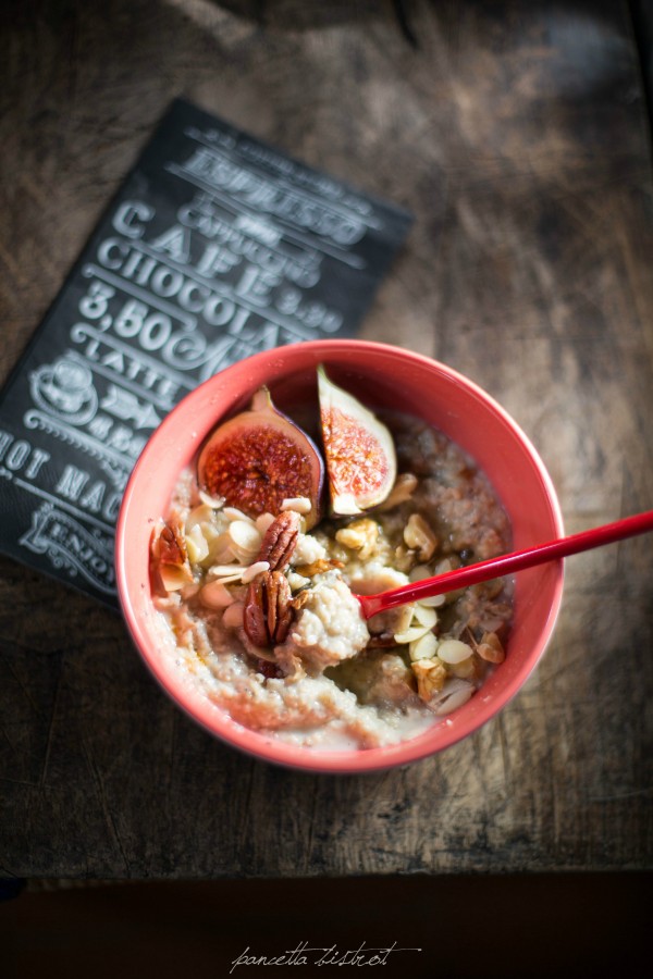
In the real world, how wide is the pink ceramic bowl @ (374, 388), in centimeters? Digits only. 14
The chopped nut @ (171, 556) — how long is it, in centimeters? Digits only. 2
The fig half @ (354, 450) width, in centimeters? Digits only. 2
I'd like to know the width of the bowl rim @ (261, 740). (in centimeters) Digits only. 14
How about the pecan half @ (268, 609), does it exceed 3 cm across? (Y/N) N
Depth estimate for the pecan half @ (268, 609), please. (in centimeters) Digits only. 39
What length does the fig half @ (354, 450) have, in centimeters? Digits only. 5
